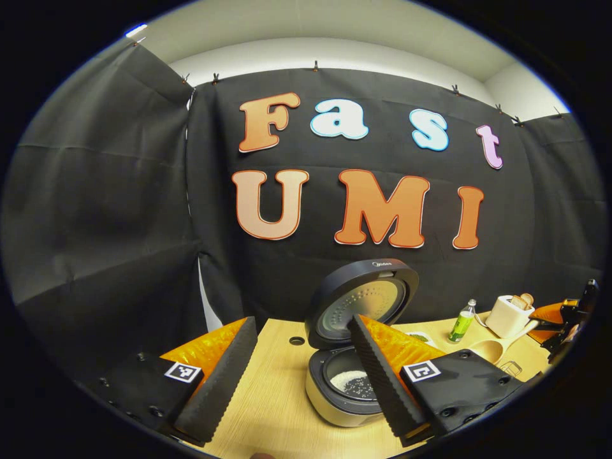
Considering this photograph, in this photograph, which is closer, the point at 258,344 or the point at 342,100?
the point at 258,344

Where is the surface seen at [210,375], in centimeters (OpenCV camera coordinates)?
(-4.3, 7.6, 6.2)

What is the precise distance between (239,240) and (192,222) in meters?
0.266

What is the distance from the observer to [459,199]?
27.65 inches

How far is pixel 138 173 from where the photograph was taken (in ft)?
1.779

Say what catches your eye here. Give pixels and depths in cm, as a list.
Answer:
- open rice cooker (345, 382): 35.4 cm

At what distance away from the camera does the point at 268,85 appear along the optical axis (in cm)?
74.8

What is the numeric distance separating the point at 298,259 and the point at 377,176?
502 millimetres

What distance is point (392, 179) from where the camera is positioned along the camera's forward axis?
73.2cm

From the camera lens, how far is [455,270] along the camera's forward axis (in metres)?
0.738

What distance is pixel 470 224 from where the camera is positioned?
70.5cm

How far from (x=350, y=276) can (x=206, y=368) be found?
0.898 feet

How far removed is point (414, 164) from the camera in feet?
2.355

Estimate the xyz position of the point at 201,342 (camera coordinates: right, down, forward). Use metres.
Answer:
(-0.064, 0.078, 0.095)

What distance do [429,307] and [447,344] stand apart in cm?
26.9

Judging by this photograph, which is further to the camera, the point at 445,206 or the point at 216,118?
the point at 216,118

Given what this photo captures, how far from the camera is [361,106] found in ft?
2.347

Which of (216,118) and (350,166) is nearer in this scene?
(350,166)
